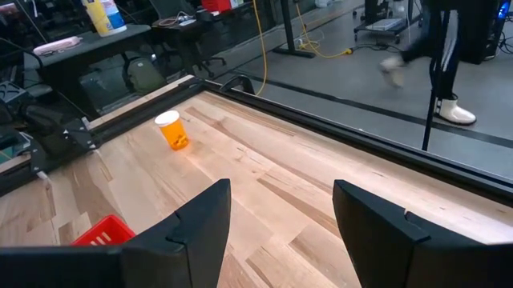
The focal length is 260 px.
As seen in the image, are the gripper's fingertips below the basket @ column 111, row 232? No.
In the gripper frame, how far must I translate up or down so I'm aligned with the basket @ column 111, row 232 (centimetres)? 15.5 centimeters down.
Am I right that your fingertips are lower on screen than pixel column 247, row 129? Yes.
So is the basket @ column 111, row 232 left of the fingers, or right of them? Left.
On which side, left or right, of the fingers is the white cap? Left.
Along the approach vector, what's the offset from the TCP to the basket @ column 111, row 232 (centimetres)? 15.9 centimeters.
